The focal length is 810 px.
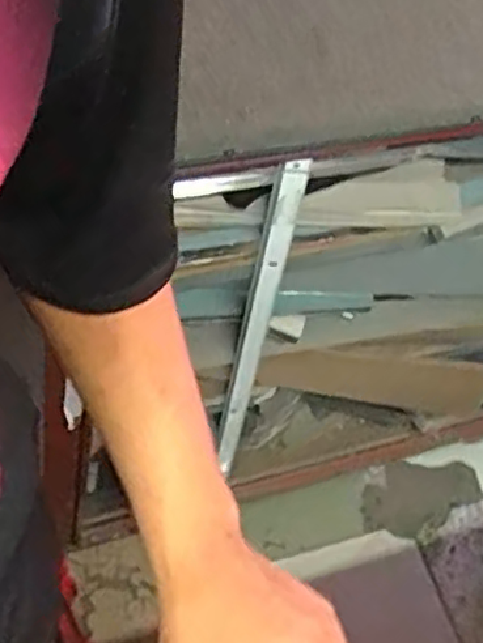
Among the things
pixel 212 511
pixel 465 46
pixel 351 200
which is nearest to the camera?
pixel 212 511

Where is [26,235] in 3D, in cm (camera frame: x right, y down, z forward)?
(-11.7, -4.8, 44.6)

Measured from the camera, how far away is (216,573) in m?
0.478

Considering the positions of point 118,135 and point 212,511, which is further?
point 212,511

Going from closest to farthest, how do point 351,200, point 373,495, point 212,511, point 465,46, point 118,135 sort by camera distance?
point 118,135, point 212,511, point 465,46, point 351,200, point 373,495

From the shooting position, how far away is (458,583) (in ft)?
5.082

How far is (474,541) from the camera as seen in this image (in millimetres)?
1604

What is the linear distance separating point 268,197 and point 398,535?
3.303 feet

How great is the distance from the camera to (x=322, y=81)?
713 mm

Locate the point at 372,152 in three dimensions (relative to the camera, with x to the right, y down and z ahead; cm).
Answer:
(13.1, -16.9, 79.4)

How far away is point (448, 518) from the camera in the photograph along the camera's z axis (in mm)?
1620

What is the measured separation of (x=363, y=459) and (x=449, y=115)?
1.028 metres

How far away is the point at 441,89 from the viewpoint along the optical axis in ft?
2.381

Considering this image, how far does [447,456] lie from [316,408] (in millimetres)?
453

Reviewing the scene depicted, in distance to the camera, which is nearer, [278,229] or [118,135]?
[118,135]

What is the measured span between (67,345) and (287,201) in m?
0.380

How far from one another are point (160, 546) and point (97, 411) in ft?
0.272

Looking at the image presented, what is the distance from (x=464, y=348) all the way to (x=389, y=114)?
0.634 meters

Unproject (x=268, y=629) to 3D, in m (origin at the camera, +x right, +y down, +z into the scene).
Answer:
(0.015, 0.163, 0.465)

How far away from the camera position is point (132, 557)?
4.864ft

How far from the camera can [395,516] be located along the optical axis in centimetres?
163.1

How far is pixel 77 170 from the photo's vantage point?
40.7cm

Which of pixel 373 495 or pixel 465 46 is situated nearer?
pixel 465 46
